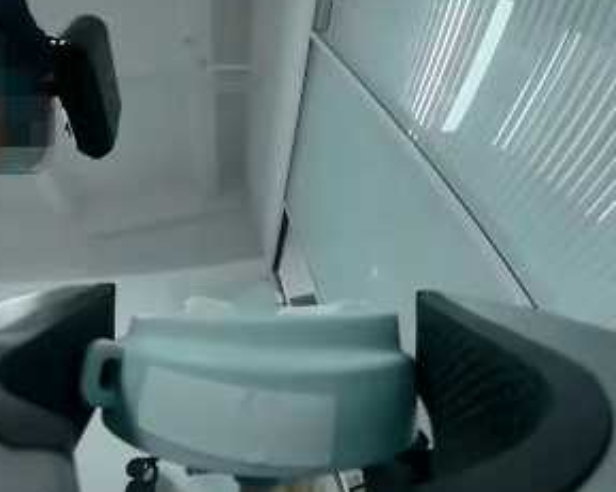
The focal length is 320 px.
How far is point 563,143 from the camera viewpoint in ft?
1.46

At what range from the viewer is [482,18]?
482 mm

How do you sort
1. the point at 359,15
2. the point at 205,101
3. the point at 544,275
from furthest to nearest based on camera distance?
the point at 205,101 → the point at 359,15 → the point at 544,275

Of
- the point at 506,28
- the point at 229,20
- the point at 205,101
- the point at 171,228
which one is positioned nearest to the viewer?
the point at 506,28

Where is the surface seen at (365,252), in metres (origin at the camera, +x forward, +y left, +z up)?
(1.149, -0.198, -0.025)

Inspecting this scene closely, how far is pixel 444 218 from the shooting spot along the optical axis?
0.75 m

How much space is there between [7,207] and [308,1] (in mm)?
3407

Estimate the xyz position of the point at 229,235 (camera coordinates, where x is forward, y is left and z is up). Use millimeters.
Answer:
(2868, 697, 78)

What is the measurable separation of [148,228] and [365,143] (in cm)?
241.5

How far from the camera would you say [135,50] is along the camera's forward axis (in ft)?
5.65

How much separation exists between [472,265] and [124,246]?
275.1 centimetres

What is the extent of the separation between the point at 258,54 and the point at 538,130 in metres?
1.85

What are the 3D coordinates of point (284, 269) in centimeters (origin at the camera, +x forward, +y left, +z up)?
(265.3, 18.4, -19.0)

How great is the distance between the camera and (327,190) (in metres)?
1.34

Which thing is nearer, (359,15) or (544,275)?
(544,275)

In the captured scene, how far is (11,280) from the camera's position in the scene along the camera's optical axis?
2.22 metres

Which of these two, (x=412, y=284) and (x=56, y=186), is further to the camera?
(x=56, y=186)

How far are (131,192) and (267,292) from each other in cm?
167.3

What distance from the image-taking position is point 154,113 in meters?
2.24

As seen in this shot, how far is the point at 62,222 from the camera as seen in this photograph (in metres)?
2.60

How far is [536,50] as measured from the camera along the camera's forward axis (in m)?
0.42

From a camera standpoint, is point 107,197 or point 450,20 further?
point 107,197

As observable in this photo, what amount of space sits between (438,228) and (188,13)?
199.9 cm
